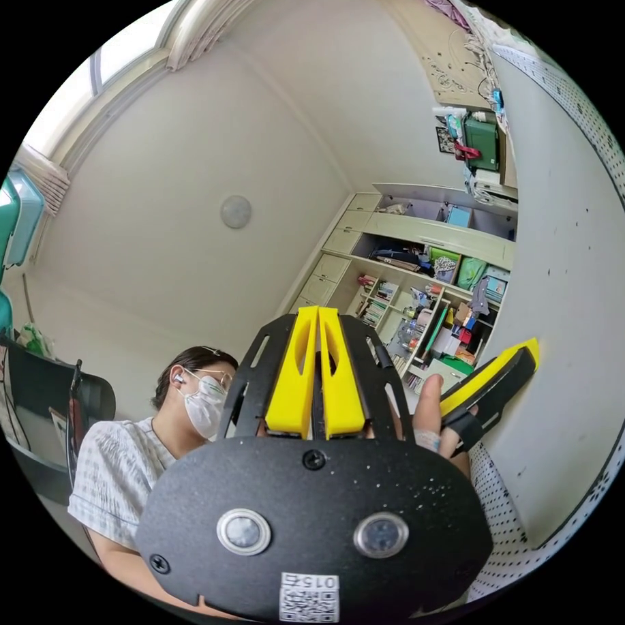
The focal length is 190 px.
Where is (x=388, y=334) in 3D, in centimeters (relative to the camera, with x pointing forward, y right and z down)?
(290.8, 121.1, 34.7)

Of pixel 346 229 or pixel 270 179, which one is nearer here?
pixel 270 179

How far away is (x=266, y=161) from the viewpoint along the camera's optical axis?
215.7cm

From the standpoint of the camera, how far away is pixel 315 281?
135.05 inches

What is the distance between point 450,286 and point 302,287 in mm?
2460

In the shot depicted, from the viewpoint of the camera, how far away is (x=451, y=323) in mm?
2133

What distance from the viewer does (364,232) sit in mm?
3010

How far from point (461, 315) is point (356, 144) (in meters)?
2.869

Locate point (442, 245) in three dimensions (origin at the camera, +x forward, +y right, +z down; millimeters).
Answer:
(2149, 1760, -917)

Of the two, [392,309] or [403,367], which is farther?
[392,309]

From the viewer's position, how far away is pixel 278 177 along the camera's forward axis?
2.394 meters

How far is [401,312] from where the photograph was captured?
9.342 ft

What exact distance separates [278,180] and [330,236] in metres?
1.421

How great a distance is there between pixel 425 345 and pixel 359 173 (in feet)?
9.869

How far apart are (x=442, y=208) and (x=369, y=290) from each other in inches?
73.06

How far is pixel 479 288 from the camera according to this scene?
4.452 feet

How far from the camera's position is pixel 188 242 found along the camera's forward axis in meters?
2.029

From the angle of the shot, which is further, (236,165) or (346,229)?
(346,229)

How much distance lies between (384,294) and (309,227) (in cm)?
172.3

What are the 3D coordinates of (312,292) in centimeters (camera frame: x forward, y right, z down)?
(338.1, 0.1, -35.1)

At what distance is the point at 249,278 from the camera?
2.845m
